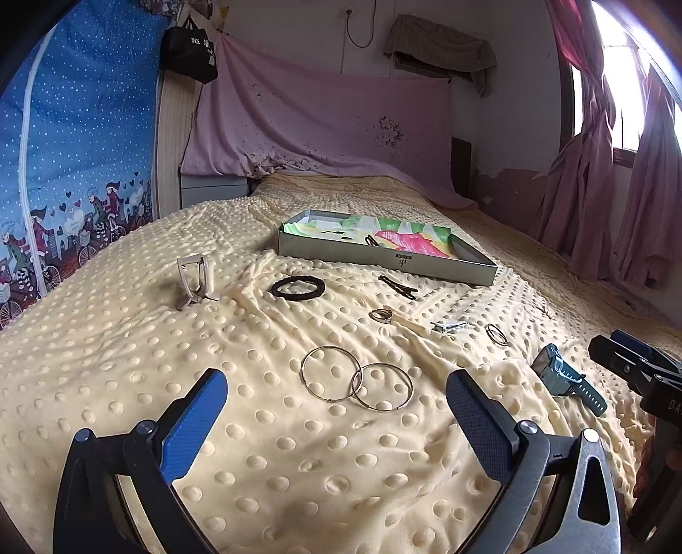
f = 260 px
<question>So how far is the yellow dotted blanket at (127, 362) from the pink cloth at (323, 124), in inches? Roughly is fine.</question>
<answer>69 in.</answer>
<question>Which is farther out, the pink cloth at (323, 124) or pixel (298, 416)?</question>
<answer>The pink cloth at (323, 124).</answer>
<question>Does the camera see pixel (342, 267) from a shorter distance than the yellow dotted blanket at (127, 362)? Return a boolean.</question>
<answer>False</answer>
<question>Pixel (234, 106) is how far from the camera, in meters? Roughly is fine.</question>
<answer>1.22 m.</answer>
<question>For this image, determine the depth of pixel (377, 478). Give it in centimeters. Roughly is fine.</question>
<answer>11 cm.</answer>
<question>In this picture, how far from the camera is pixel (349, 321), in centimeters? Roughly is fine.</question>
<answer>23 cm.</answer>
